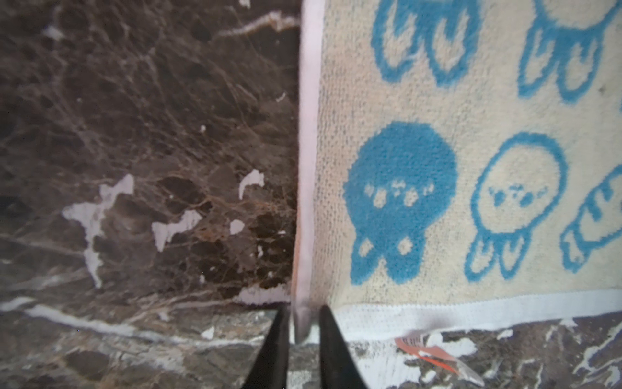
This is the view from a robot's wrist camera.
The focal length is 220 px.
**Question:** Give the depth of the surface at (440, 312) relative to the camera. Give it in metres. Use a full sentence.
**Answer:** From the viewpoint of this photo, the surface at (440, 312) is 0.106 m away.

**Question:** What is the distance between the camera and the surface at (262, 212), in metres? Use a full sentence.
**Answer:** Judging by eye, the surface at (262, 212) is 0.090 m from the camera.

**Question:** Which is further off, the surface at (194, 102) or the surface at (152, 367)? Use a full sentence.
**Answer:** Ranking the surface at (194, 102) and the surface at (152, 367) by depth, the farther comes out as the surface at (152, 367).

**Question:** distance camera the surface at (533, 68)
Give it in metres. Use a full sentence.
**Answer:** The estimated depth of the surface at (533, 68) from the camera is 0.083 m.

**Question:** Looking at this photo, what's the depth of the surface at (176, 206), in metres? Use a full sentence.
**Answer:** The surface at (176, 206) appears at a camera distance of 0.084 m.

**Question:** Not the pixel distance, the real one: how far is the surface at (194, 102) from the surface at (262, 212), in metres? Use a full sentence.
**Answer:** The surface at (262, 212) lies at a distance from the surface at (194, 102) of about 0.044 m.

